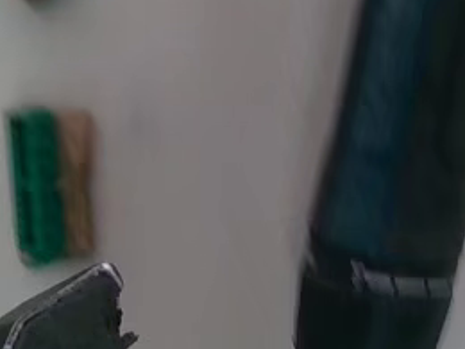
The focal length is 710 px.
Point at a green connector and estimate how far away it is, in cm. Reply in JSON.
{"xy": [34, 133], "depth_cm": 19.1}
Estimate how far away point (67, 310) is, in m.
0.091
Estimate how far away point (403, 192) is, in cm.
15.2
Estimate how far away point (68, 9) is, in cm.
19.6
